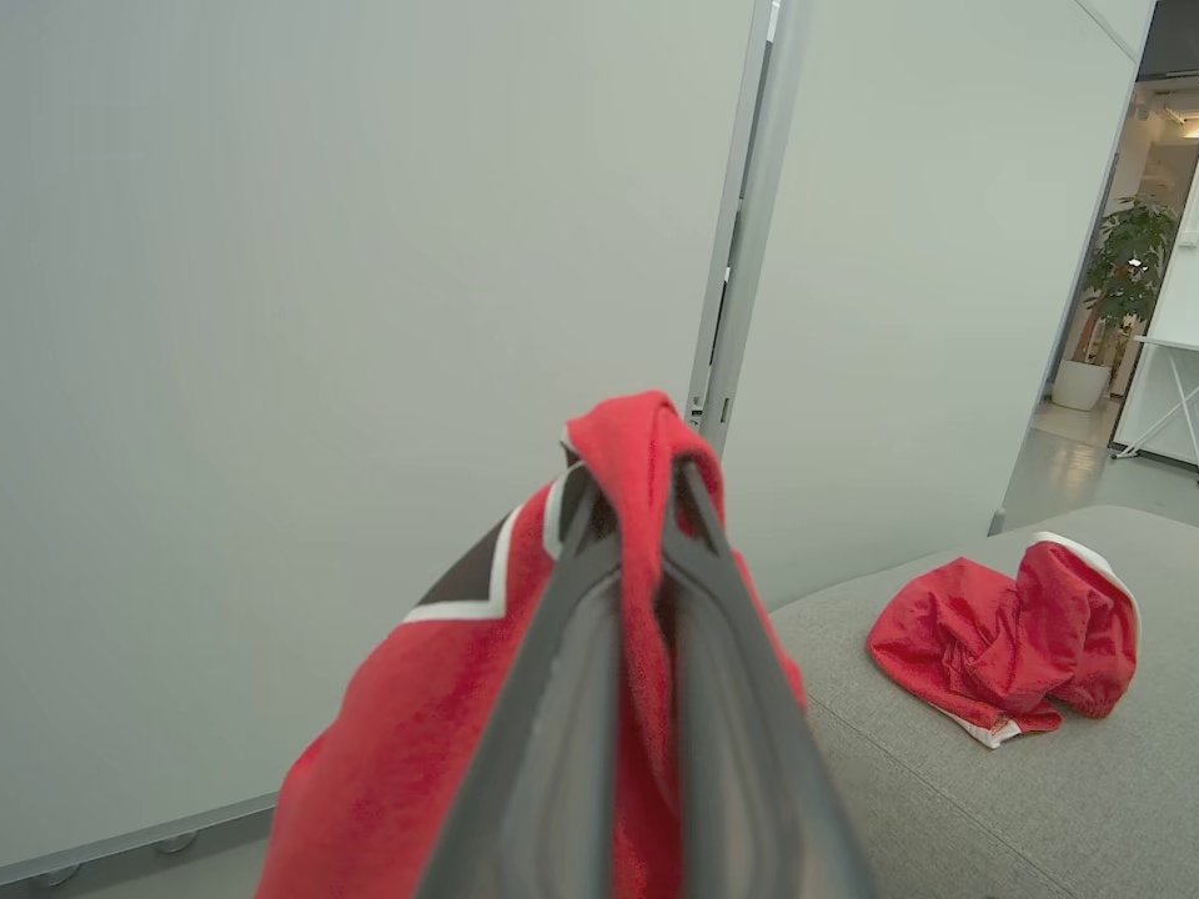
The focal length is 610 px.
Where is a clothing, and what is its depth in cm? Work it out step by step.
Position in the image: (996, 644)
Edges: (896, 680), (1135, 605)
Size in the image = sqrt((1135 - 896)^2 + (680 - 605)^2) = 250 px
Real size ≈ 19.3 cm
Depth = focal length * real size / size in the image = 610 * 19.3 / 250 = 47.1 cm
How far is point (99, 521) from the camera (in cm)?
46.4
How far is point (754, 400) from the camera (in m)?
0.857
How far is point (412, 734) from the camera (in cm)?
9.4
